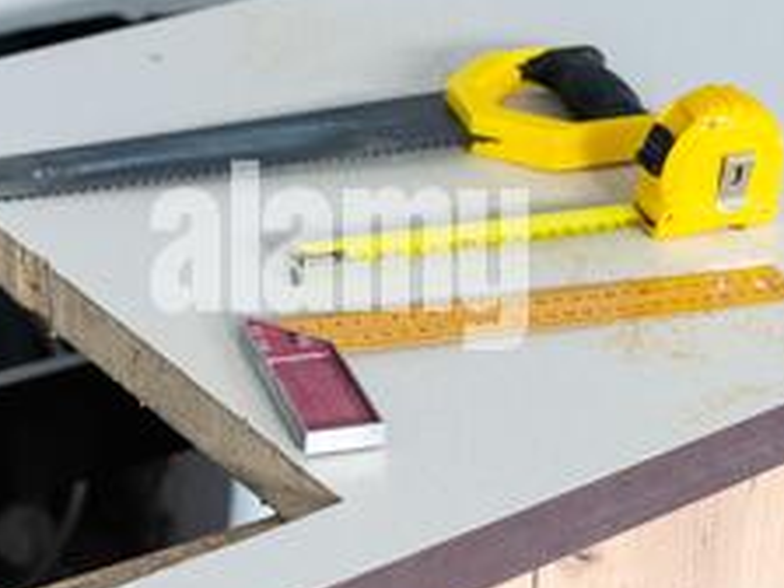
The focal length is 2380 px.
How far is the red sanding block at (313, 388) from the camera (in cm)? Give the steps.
Opposite edges: (269, 322), (340, 454)
Physical size ≈ 8.2 cm
Apparent size = √((340 − 269)² + (454 − 322)²) = 150 px
Depth = focal length × physical size ÷ apparent size = 2380 × 8.2 ÷ 150 = 130.1 cm
